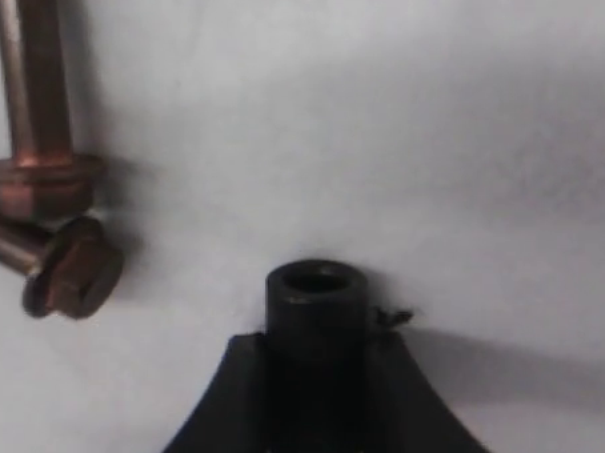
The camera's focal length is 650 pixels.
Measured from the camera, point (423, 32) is 11.2 centimetres away.
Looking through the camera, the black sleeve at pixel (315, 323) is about 10.5 centimetres away.
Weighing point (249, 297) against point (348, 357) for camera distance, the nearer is point (348, 357).
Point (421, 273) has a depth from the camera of 12.6 centimetres.
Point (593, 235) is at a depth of 11.9 centimetres.
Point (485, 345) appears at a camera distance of 12.9 centimetres.
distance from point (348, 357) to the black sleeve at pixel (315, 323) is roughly 0.9 centimetres
